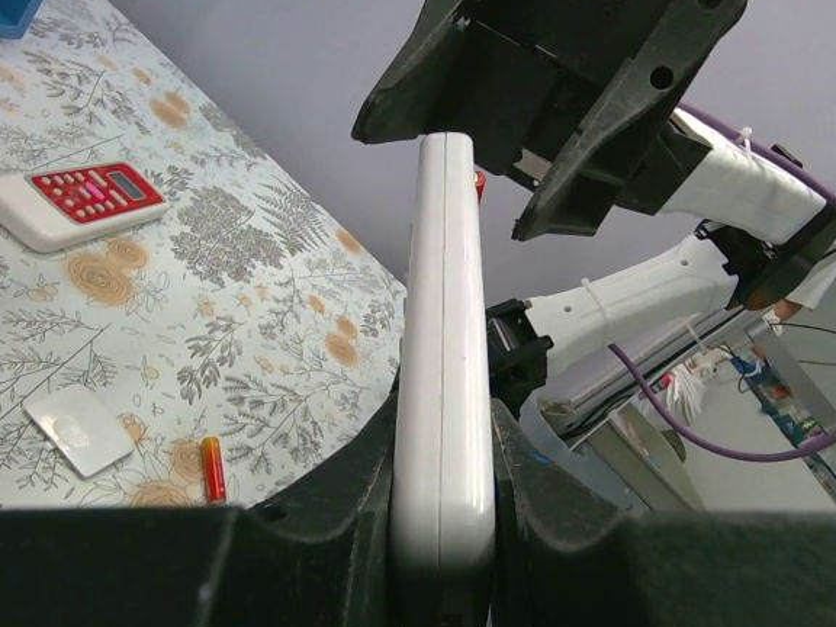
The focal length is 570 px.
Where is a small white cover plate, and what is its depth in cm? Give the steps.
Pixel: (80, 428)
Opposite edges: (52, 394), (112, 462)
Apparent span = sqrt((112 - 52)**2 + (462 - 394)**2) = 91 px
Physical span ~ 4.9 cm
Depth = focal length * physical span / apparent span = 570 * 4.9 / 91 = 30.7 cm
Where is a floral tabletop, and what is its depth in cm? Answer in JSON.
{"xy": [269, 407], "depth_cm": 42.4}
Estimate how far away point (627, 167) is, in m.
0.223
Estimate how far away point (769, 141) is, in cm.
69.7
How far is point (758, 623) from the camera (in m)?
0.031
